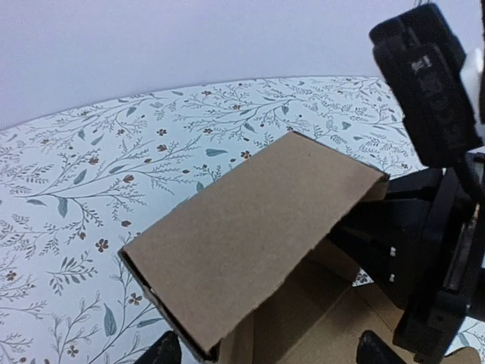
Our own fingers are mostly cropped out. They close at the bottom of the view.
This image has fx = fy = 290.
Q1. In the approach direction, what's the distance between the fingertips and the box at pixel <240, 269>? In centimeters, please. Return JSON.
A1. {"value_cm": 1.8}

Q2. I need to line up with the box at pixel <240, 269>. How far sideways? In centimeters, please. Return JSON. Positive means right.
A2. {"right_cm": -1.0}

